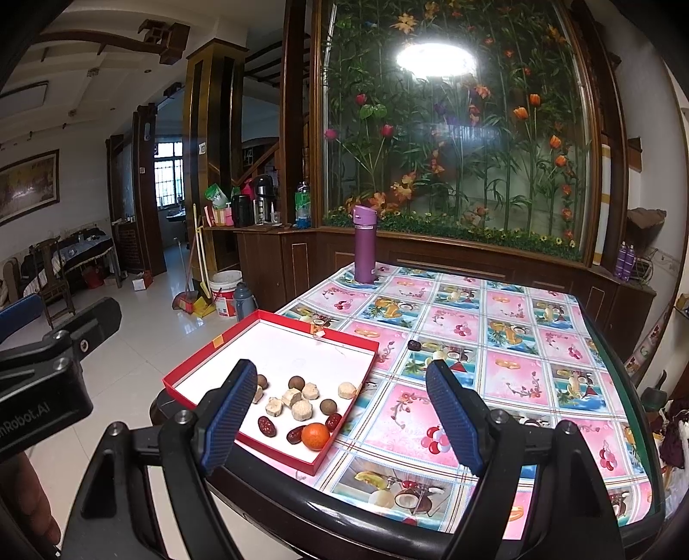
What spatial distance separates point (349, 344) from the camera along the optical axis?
47.4 cm

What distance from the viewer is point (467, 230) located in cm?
140.4

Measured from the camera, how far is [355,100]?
1353 millimetres

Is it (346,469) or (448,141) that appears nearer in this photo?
(346,469)

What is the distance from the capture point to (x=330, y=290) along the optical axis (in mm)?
716

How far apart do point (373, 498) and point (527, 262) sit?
1.489 metres

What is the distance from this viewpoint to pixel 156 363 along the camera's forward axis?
1.429 m

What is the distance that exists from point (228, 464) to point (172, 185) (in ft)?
19.833

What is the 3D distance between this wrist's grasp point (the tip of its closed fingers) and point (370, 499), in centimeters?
20.2

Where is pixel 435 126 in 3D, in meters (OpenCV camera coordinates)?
(0.541, -0.945, 1.242)

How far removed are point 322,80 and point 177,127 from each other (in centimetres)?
435.9

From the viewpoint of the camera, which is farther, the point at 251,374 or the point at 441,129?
the point at 441,129

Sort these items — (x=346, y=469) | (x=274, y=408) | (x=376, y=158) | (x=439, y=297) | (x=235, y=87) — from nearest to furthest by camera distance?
(x=346, y=469) < (x=274, y=408) < (x=439, y=297) < (x=376, y=158) < (x=235, y=87)

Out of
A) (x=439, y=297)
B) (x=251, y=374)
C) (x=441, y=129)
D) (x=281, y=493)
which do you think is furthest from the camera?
(x=441, y=129)

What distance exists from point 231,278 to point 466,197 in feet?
5.884

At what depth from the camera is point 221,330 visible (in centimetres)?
188.1

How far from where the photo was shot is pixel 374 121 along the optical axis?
1.367m

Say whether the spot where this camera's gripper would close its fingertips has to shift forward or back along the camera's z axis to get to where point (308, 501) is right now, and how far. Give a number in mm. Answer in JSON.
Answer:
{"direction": "forward", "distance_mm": 81}

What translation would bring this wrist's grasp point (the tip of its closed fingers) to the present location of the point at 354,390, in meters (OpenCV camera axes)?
(0.017, 0.106, 0.230)

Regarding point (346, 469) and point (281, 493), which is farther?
point (346, 469)

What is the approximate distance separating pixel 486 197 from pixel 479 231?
20.6 centimetres

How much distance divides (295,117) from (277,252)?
3.234ft

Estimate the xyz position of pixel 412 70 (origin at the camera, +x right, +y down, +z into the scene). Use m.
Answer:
(0.428, -1.331, 1.144)

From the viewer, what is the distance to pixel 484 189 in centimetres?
128.9

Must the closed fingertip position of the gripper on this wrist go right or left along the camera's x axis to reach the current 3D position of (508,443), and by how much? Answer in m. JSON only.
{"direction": "right", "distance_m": 0.052}

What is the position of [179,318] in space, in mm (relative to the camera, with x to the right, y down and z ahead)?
(-1415, 241, 2010)

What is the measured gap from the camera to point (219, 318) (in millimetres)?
2040
